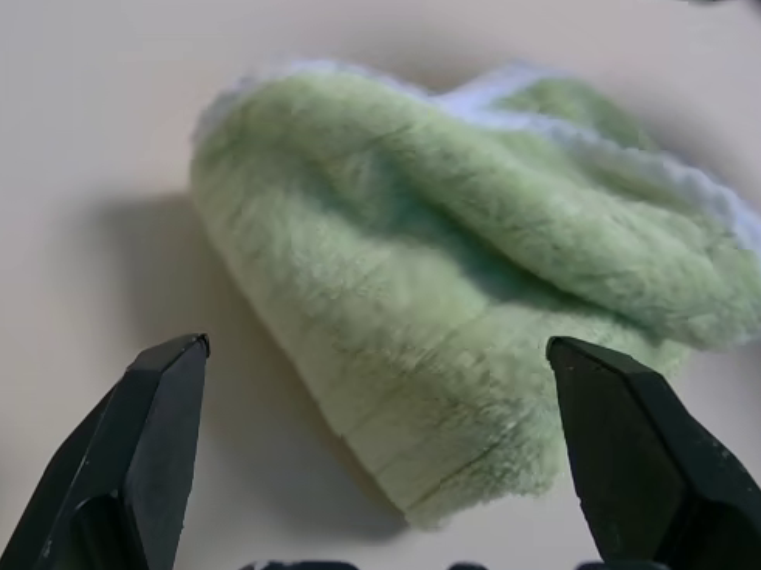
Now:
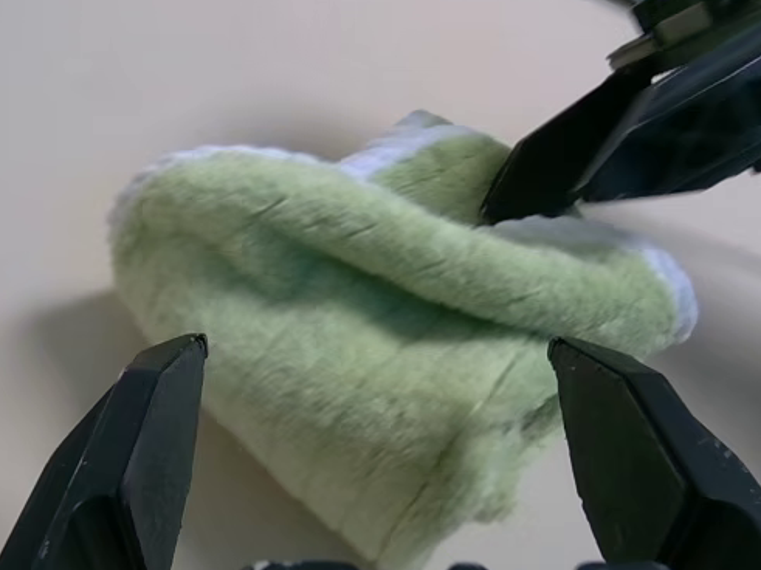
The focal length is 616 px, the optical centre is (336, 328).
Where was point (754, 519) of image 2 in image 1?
on the gripper
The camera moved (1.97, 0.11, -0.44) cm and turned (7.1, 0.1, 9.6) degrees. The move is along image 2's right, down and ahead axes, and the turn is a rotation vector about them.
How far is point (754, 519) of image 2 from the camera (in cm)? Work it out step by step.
In image 1: it moves with the camera, so can't triangulate
Depth ≈ 7.1 cm
